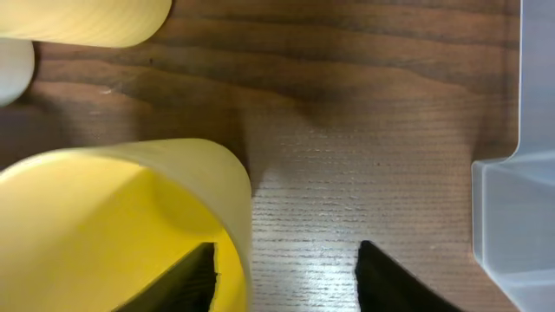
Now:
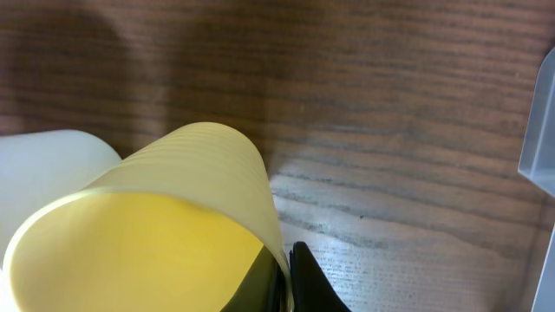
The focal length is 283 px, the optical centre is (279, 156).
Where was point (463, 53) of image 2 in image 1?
out of view
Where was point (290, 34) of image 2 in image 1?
out of view
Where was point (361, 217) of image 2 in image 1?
[298, 60]
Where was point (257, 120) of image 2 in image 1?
out of view
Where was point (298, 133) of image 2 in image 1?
out of view
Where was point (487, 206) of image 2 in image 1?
[441, 27]
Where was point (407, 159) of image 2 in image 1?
out of view
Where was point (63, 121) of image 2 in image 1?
out of view
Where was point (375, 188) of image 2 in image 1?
[308, 20]
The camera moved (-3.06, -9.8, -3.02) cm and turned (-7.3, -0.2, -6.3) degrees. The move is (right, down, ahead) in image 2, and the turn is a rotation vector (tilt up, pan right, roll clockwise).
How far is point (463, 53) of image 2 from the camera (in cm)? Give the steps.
Same point in image 1: out of view, so can't triangulate
Depth by eye ≈ 13.2 cm
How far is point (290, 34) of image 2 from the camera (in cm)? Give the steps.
Same point in image 1: out of view, so can't triangulate
Depth by eye ≈ 13.4 cm
